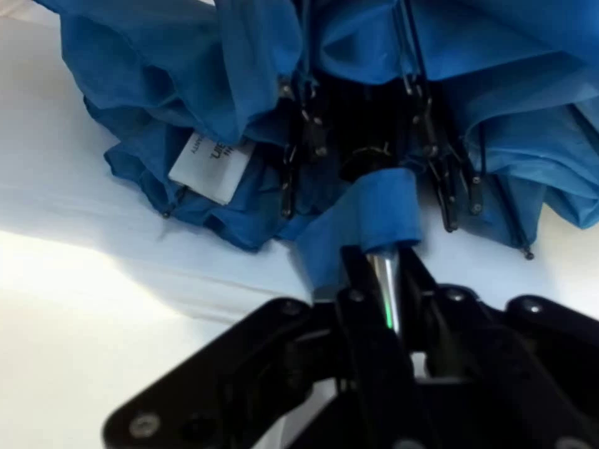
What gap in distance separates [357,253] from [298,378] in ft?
0.17

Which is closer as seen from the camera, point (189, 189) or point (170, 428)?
point (170, 428)

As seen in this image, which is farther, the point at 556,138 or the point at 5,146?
the point at 5,146

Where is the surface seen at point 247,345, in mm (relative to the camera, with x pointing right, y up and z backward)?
(-12, -28, -105)

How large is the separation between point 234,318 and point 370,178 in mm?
81

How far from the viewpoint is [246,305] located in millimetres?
192

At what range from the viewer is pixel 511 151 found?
0.17 metres

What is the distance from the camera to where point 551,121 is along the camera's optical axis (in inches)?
6.76

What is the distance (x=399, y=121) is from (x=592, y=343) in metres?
0.10

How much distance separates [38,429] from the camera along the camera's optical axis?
155 millimetres

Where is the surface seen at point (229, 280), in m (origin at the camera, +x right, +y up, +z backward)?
(-0.031, -0.025, -0.199)

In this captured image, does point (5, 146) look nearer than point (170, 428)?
No

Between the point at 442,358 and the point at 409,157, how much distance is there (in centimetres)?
8.1

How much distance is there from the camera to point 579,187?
7.24 inches

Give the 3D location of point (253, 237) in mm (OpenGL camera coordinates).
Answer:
(-21, -6, -202)

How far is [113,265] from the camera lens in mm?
198

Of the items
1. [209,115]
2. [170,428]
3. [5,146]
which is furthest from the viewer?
[5,146]

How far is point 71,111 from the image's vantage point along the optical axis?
10.36 inches

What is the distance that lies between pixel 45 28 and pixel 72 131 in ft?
0.42

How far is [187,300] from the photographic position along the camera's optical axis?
0.19 meters

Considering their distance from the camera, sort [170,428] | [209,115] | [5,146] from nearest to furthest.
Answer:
[170,428] → [209,115] → [5,146]

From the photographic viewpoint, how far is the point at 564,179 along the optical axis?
182 millimetres
